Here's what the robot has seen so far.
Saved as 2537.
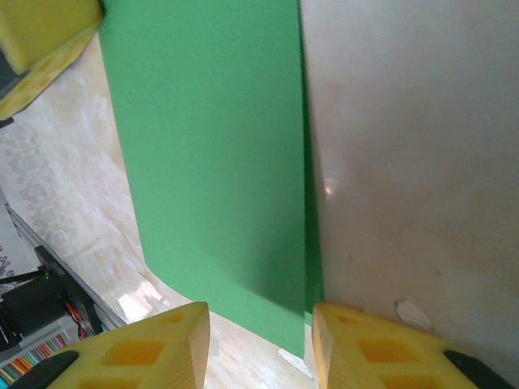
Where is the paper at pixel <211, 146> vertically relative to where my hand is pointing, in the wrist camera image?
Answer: 4.2 cm up
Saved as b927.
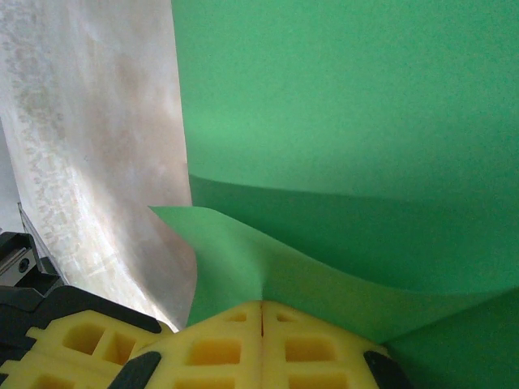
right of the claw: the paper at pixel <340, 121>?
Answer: Yes
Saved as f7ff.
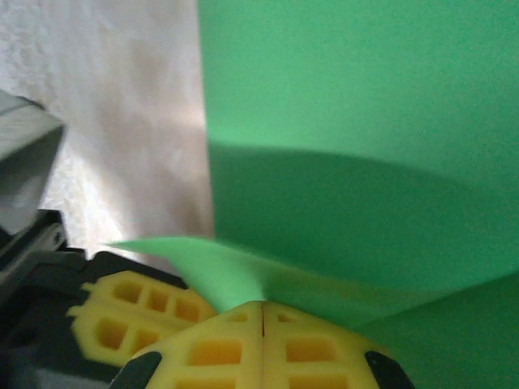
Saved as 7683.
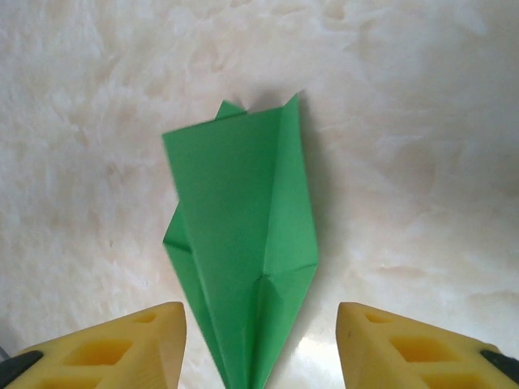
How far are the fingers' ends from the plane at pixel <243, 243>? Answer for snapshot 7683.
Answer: 9.1 cm
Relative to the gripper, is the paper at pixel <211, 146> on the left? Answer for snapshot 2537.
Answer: Yes
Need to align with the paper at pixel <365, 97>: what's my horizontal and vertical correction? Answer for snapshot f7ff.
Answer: 2.2 cm to the right; 6.2 cm up
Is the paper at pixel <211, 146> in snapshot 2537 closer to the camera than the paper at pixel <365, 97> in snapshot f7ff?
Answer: No
